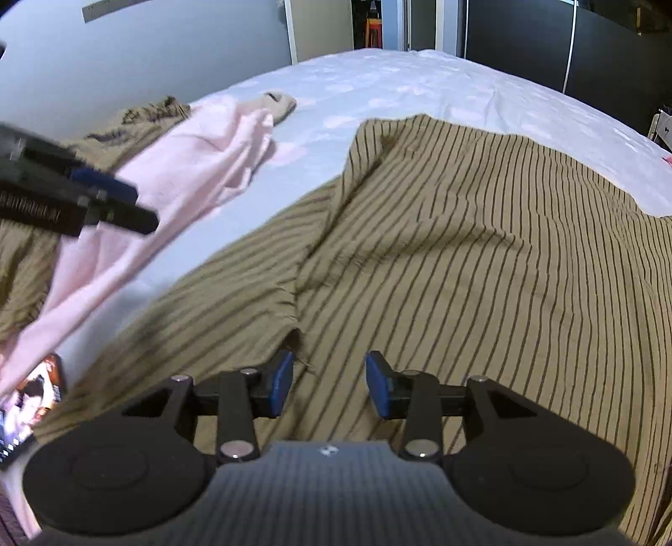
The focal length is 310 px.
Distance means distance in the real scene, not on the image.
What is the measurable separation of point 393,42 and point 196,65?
211.8 cm

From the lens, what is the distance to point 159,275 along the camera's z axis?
0.834ft

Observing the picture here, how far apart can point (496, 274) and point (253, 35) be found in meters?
1.88

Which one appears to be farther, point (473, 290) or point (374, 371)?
point (473, 290)

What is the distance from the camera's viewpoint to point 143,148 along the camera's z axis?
284 mm

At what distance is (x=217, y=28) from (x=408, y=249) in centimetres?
173.7

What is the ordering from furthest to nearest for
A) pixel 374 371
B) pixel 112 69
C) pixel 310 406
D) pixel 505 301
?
pixel 112 69, pixel 505 301, pixel 310 406, pixel 374 371

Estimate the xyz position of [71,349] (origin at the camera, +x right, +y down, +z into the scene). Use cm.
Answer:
(-24.4, 6.3, 21.0)

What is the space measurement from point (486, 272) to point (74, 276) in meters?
0.40

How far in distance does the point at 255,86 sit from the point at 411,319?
74.7 cm

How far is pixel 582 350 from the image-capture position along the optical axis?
0.18 metres

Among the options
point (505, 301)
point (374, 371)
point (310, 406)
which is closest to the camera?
point (374, 371)

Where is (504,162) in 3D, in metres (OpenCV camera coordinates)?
(0.228, -0.160, 0.358)

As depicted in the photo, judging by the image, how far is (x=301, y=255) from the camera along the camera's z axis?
25.5 cm

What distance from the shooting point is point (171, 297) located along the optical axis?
0.765ft

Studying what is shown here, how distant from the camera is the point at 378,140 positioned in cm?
37.6

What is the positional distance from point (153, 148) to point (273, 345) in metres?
0.26

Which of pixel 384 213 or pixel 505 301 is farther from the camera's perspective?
pixel 384 213

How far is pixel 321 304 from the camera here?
223 millimetres

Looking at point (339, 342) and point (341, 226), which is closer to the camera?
point (339, 342)

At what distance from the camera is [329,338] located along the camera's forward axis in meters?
0.20

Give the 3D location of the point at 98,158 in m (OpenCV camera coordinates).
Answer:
(-0.274, -0.142, 0.266)

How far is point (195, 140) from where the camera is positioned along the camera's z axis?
0.30 m
